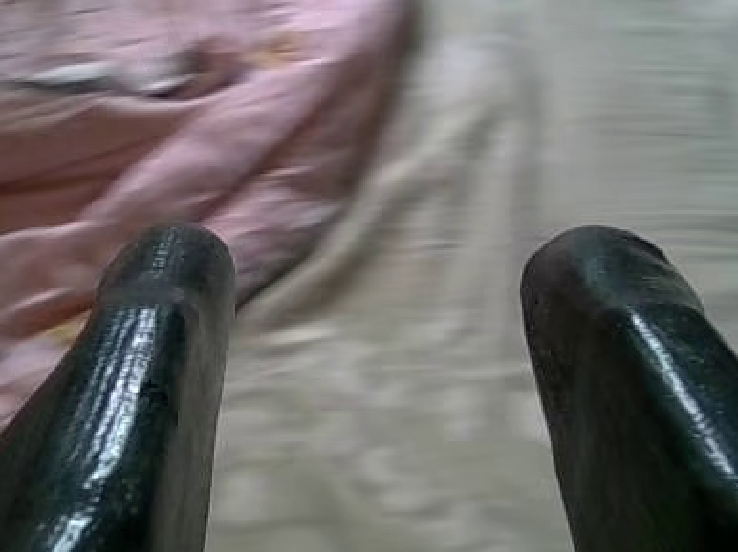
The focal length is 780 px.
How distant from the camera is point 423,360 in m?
0.447

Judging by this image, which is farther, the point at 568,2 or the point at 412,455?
the point at 568,2

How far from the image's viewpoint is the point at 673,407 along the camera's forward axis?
0.220 feet

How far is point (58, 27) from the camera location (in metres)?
0.639

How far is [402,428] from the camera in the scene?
421 mm

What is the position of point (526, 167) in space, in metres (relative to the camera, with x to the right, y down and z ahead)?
(0.109, -0.077, 0.544)

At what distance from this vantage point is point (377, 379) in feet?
1.450

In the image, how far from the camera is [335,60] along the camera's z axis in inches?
21.18

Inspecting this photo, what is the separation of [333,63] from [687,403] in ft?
1.639

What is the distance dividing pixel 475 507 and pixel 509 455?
3.4 centimetres

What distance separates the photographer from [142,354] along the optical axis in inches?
2.63

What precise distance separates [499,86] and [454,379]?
262mm

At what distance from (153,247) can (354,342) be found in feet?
1.200

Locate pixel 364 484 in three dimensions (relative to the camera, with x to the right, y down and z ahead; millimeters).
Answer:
(-4, 106, 401)

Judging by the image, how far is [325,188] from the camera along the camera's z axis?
0.515m

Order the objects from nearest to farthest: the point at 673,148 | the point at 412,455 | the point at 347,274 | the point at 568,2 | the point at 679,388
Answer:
the point at 679,388 → the point at 412,455 → the point at 347,274 → the point at 673,148 → the point at 568,2

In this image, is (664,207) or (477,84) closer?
(664,207)

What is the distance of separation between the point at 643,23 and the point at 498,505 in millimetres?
446

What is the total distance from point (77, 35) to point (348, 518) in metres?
0.463

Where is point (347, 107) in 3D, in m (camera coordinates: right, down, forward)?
(-0.017, -0.119, 0.540)

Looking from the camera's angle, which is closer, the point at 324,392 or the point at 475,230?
the point at 324,392

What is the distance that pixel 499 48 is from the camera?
626 mm

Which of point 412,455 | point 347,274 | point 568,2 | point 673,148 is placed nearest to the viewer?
point 412,455
